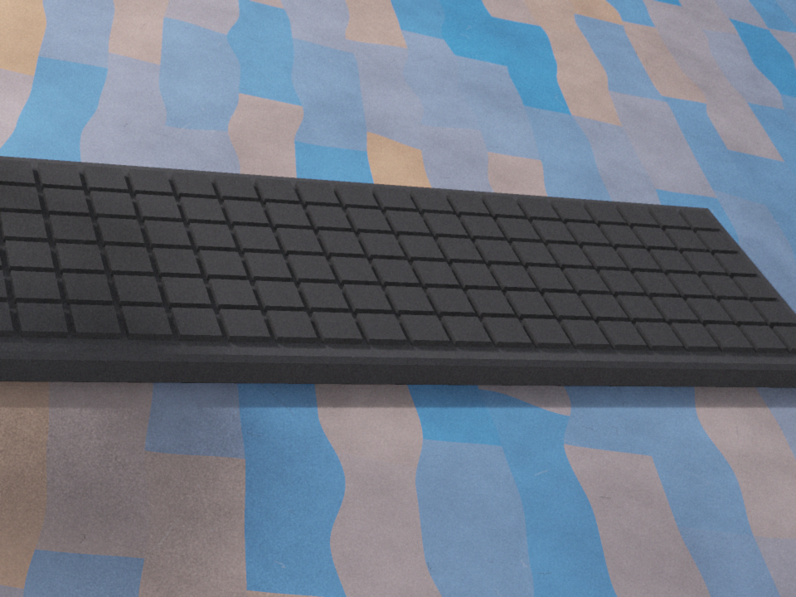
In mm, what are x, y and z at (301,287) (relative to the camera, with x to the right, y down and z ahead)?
(-39, -4, 558)

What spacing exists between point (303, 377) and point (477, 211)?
0.155m

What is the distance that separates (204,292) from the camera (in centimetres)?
53.5

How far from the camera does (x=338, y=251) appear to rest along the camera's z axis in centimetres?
58.6

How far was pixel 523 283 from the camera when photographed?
0.608 m

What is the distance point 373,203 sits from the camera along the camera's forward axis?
626mm

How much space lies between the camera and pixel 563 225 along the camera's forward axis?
25.98 inches

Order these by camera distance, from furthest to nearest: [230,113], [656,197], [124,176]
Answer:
[656,197] → [230,113] → [124,176]

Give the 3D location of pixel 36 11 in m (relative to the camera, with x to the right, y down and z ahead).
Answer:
(-0.187, -0.149, 0.718)

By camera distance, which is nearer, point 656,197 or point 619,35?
point 656,197

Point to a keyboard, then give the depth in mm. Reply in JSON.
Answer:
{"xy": [369, 285], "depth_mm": 572}

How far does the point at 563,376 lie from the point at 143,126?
0.768 feet

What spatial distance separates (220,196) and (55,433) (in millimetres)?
157

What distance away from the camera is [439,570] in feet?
1.559

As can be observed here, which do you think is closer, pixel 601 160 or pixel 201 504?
pixel 201 504

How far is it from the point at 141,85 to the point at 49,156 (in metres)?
0.090

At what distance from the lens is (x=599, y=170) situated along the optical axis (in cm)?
75.7

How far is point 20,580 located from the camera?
0.420 m
